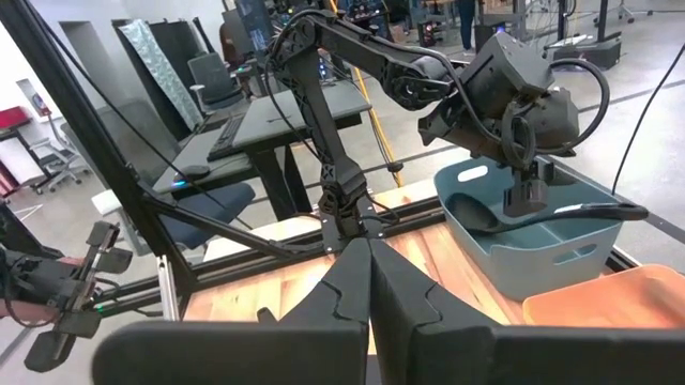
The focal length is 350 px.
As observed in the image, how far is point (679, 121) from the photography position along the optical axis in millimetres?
2359

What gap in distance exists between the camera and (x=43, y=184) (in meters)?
4.63

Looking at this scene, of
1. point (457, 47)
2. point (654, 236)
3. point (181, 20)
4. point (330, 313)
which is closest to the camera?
point (330, 313)

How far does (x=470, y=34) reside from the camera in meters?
5.46

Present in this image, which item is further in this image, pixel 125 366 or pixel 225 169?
pixel 225 169

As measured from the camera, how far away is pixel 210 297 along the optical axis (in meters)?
0.70

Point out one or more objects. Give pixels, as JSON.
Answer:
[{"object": "black ladle", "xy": [535, 214]}]

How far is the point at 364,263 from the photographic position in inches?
3.34

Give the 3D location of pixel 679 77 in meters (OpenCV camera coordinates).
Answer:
(2.864, -0.991, 2.905)

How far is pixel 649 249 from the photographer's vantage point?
1543 millimetres

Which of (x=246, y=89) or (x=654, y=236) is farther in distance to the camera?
(x=246, y=89)

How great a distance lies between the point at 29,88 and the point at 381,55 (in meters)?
5.87

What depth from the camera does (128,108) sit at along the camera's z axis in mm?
1890

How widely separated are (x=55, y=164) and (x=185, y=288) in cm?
545.5

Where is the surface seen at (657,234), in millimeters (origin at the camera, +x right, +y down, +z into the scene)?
(1483, 185, 1600)

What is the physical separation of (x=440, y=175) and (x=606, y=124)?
2.68 m

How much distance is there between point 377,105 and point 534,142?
433.7cm

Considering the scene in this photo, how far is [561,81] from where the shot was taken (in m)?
3.57
